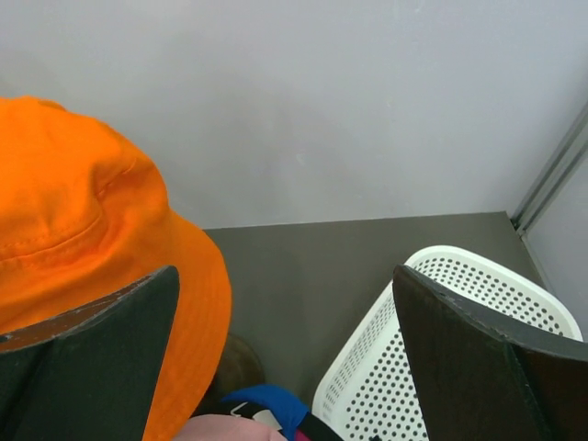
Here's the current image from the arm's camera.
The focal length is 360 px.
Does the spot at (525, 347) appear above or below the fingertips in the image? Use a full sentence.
In the image, the spot at (525, 347) is below the fingertips.

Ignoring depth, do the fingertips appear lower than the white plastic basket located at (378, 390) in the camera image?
No.

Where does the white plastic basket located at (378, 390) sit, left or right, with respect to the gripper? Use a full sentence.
With the gripper as reference, the white plastic basket located at (378, 390) sits to the right.

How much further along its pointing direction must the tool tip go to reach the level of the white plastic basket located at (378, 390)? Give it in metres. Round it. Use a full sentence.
The approach-axis offset between the TCP and the white plastic basket located at (378, 390) is 0.06 m.

